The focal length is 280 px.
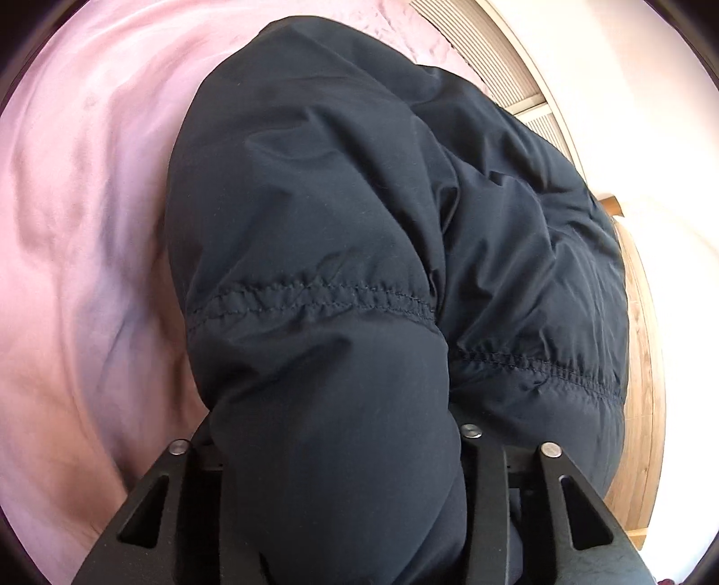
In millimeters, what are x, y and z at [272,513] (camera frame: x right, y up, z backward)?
(-18, -41, -41)

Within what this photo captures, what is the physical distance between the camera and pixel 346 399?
5.5 centimetres

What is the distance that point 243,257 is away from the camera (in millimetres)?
62

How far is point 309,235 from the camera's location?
2.51 inches

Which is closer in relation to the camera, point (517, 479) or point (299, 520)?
point (299, 520)

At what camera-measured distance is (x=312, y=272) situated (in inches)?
2.52

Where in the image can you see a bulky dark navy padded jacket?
(359, 202)

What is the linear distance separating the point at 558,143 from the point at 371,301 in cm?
154.0

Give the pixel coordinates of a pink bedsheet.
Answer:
(81,270)

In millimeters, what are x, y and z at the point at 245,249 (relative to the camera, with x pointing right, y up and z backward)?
(-29, 14, -62)

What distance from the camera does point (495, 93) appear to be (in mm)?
860

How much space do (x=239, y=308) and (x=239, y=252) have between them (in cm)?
1.4

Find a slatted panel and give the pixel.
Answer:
(485,54)

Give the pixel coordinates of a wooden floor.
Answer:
(642, 360)

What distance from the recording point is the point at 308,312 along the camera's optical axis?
0.062 metres

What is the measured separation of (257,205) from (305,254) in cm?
1.8

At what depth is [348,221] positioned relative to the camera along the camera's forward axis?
6.8 centimetres

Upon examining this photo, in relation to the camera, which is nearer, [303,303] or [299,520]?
[299,520]

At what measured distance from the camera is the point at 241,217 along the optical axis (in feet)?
0.204

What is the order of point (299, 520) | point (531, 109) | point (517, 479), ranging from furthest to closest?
point (531, 109), point (517, 479), point (299, 520)

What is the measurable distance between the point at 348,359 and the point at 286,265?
26 mm
